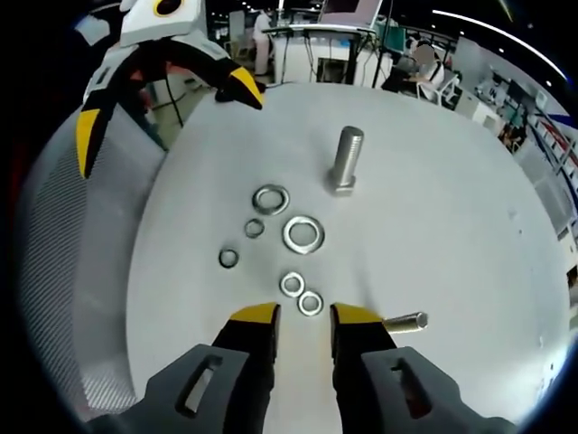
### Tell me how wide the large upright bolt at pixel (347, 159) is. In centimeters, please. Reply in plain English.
The large upright bolt at pixel (347, 159) is roughly 1.9 cm across.

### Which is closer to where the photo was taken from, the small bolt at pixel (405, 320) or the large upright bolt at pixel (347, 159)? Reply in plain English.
Comparing how far the small bolt at pixel (405, 320) and the large upright bolt at pixel (347, 159) are from the camera, the nearer is the small bolt.

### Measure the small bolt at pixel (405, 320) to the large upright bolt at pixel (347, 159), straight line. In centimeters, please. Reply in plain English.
As the crow flies, the small bolt at pixel (405, 320) to the large upright bolt at pixel (347, 159) is 13.0 cm.

